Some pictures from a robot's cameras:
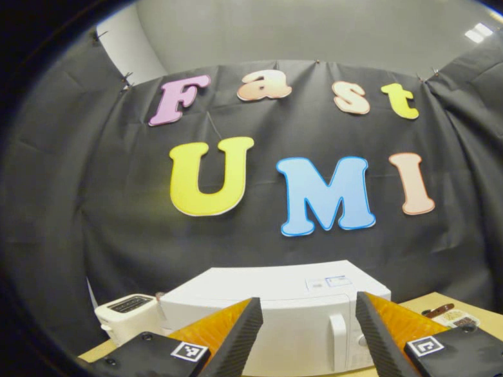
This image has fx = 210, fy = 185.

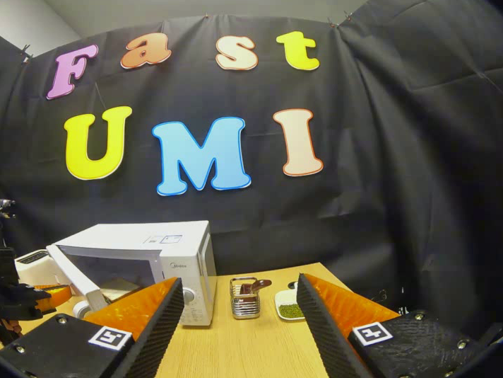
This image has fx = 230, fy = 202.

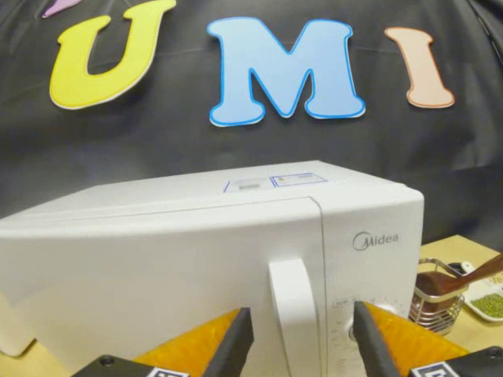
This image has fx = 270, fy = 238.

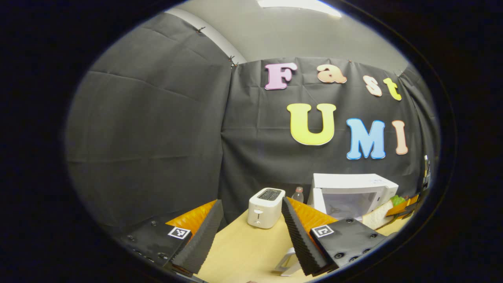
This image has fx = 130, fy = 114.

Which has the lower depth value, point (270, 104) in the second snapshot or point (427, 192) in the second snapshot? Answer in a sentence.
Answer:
Of the two, point (270, 104) in the second snapshot and point (427, 192) in the second snapshot, the one nearest the camera is point (427, 192) in the second snapshot.
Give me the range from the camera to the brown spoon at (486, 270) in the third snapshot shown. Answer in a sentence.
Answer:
The brown spoon at (486, 270) in the third snapshot shown has a depth from the camera of 0.182 metres.
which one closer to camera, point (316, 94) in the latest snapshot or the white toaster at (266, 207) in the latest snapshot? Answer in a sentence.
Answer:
Of point (316, 94) in the latest snapshot and the white toaster at (266, 207) in the latest snapshot, the lower depth value goes to the white toaster at (266, 207) in the latest snapshot.
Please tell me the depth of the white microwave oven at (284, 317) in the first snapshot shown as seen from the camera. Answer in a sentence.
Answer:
The white microwave oven at (284, 317) in the first snapshot shown sits 0.267 metres from the camera.
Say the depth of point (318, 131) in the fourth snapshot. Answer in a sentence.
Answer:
From where the picture was taken, point (318, 131) in the fourth snapshot is about 0.766 metres away.
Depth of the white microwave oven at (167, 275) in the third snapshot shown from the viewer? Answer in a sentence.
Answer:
The camera is separated from the white microwave oven at (167, 275) in the third snapshot shown by 0.149 metres.
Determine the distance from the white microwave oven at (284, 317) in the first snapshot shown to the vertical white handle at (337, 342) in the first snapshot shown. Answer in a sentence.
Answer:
The distance from the white microwave oven at (284, 317) in the first snapshot shown to the vertical white handle at (337, 342) in the first snapshot shown is 0.103 metres.
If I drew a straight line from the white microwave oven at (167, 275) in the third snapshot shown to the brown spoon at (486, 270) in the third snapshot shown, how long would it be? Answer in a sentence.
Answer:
The white microwave oven at (167, 275) in the third snapshot shown and the brown spoon at (486, 270) in the third snapshot shown are 0.305 metres apart.
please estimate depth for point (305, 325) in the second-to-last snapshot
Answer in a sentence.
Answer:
Point (305, 325) in the second-to-last snapshot appears at a camera distance of 0.129 metres.
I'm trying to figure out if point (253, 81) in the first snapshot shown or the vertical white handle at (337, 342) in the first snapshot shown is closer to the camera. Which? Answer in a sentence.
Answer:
Of point (253, 81) in the first snapshot shown and the vertical white handle at (337, 342) in the first snapshot shown, the camera is closer to the vertical white handle at (337, 342) in the first snapshot shown.
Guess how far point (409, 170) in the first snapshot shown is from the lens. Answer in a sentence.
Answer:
From the lens, point (409, 170) in the first snapshot shown is about 0.693 metres away.
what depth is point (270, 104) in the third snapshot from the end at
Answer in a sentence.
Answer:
From where the picture was taken, point (270, 104) in the third snapshot from the end is about 0.851 metres away.
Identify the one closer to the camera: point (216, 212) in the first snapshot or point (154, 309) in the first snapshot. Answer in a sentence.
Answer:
From the camera's viewpoint, the closer of point (216, 212) in the first snapshot and point (154, 309) in the first snapshot is point (154, 309) in the first snapshot.
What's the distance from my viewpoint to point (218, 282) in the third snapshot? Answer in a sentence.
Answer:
Seen from the camera, point (218, 282) in the third snapshot lies at a depth of 0.150 metres.
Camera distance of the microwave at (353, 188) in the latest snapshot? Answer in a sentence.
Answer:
The microwave at (353, 188) in the latest snapshot appears at a camera distance of 0.340 metres.
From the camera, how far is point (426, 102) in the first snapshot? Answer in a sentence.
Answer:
The camera depth at point (426, 102) in the first snapshot is 0.816 metres.
